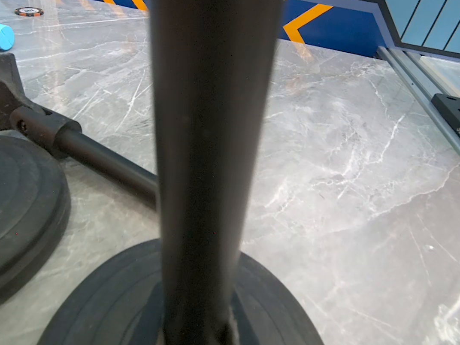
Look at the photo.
To land the fingertips on the black clip-topped pole at x=59, y=139, translate the gripper 9 cm left, 0 cm up and 10 cm forward.
